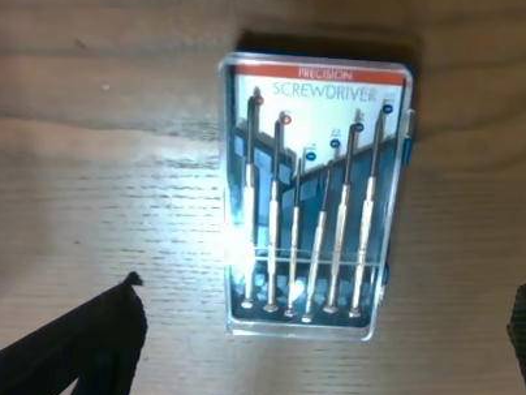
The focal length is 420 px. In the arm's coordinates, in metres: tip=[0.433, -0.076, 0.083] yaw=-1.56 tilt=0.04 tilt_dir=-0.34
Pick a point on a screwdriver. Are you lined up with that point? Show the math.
Screwdriver: pixel (326, 185)
Where the gripper would land: (322, 166)
Gap right in the image ≈ 0.001 m
Gap up in the image ≈ -0.008 m
Image right, in the arm's axes = (cos(yaw), sin(yaw)) = (cos(-1.56), sin(-1.56)) = (0.011, -1.000)
Image up, in the arm's axes = (-sin(yaw), cos(yaw)) = (1.000, 0.011)
Move = gap right × image right + gap up × image up = 0.001 × (0.011, -1.000) + (-0.008) × (1.000, 0.011) = (-0.008, -0.001) m
Goal = tip + move = (0.433, -0.076) + (-0.008, -0.001) = (0.425, -0.077) m
Distance to move = √((-0.008)² + (-0.001)²) = 0.008 m
Lined up (within 0.02 m)? 0.008 < 0.02, so yes
